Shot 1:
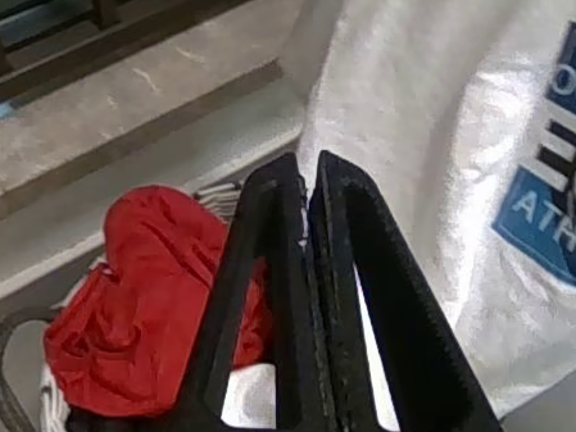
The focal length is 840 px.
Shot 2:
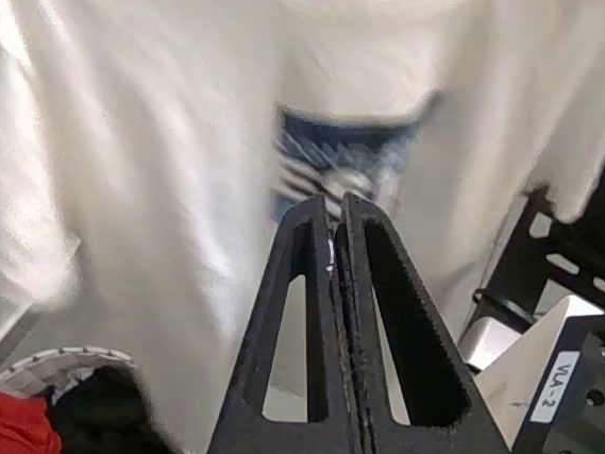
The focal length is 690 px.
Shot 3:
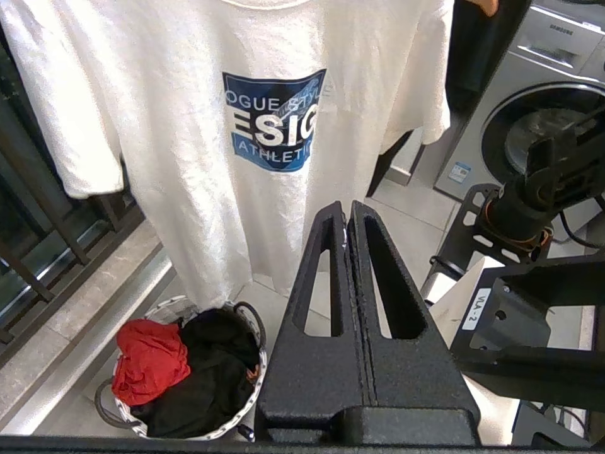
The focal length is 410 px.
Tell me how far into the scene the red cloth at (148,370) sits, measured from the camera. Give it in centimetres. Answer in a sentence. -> By my estimate, the red cloth at (148,370) is 94.9cm from the camera.
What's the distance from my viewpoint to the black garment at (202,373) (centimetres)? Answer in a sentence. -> Relative to the camera, the black garment at (202,373) sits at a depth of 99.7cm.
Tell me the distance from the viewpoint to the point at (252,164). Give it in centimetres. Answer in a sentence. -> The point at (252,164) sits 60.4cm from the camera.
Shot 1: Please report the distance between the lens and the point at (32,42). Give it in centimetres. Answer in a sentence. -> The camera is separated from the point at (32,42) by 98.8cm.
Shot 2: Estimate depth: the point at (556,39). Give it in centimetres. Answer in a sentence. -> The photo places the point at (556,39) at a depth of 46.3cm.
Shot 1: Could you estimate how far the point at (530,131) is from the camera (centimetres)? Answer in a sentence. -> In camera coordinates, the point at (530,131) has a depth of 53.9cm.
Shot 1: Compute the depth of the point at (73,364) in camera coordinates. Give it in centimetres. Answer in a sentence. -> From the lens, the point at (73,364) is about 69.3cm away.
